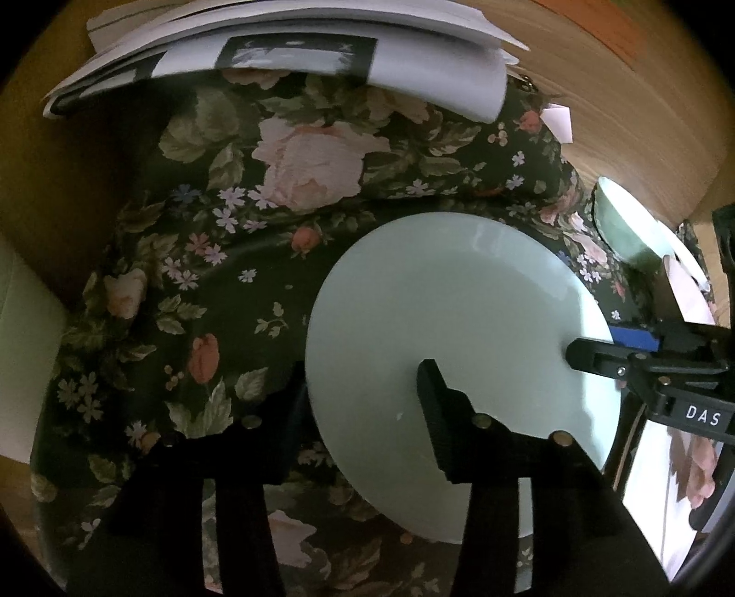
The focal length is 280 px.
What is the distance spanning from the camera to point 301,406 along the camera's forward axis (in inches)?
3.55

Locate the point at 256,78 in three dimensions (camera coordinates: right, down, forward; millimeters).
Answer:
(-44, -87, 81)

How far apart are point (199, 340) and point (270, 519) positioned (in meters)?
0.093

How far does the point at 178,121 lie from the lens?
0.084 metres

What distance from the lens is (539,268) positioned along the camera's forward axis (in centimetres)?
16.3

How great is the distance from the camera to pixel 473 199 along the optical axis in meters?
0.189

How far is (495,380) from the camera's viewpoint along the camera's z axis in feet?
0.427

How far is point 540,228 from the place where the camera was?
0.678 ft

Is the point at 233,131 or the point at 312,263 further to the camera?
the point at 312,263

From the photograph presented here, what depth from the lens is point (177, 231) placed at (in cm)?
13.0

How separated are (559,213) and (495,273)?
0.160 metres

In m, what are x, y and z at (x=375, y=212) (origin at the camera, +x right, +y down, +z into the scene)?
(0.005, -0.052, 0.171)

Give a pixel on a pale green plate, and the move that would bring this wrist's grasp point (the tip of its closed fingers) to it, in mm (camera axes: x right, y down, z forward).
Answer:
(460, 340), offset (48, -12, 8)

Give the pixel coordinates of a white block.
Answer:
(23, 368)

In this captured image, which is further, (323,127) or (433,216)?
(433,216)

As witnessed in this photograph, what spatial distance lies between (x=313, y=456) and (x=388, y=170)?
0.445 feet

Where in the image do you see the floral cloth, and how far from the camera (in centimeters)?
(239, 257), 14.9 centimeters

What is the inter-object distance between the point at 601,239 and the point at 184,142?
393 mm

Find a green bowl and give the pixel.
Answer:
[625, 230]

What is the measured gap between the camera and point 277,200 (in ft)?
0.423

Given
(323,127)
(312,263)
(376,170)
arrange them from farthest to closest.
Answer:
(312,263), (376,170), (323,127)
